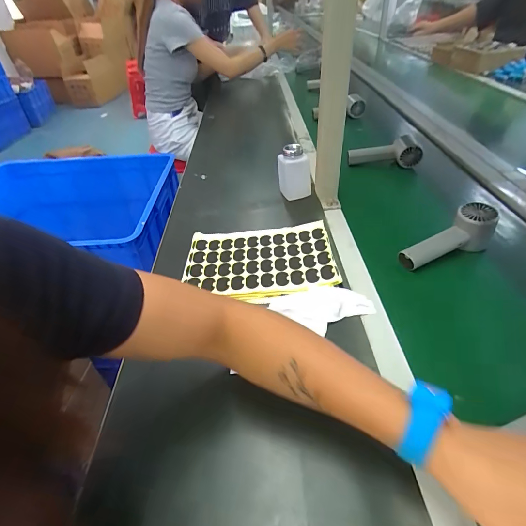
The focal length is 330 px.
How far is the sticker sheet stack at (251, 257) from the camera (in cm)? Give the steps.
Edge pixels: (181, 279), (336, 264)
Actual size ≈ 24.3 cm
Size in pixels = √((336 - 181)² + (279 - 264)²) = 156 px
Distance from the camera = focal length × actual size / size in pixels = 330 × 24.3 / 156 = 51.4 cm
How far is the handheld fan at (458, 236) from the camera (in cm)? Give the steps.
Edge pixels: (408, 270), (493, 207)
Actual size ≈ 15.9 cm
Size in pixels = √((493 - 408)² + (270 - 207)²) = 106 px
Distance from the camera = focal length × actual size / size in pixels = 330 × 15.9 / 106 = 49.5 cm
